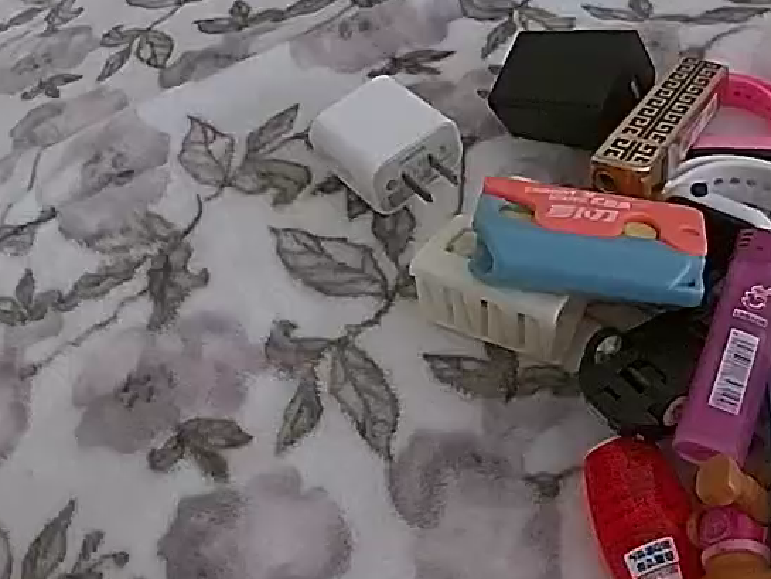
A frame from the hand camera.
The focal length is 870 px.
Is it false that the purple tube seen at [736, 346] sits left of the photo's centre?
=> Yes
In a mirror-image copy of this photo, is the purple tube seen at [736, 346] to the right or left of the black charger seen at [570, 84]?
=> Left
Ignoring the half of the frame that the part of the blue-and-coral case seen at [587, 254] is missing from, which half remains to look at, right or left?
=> Right
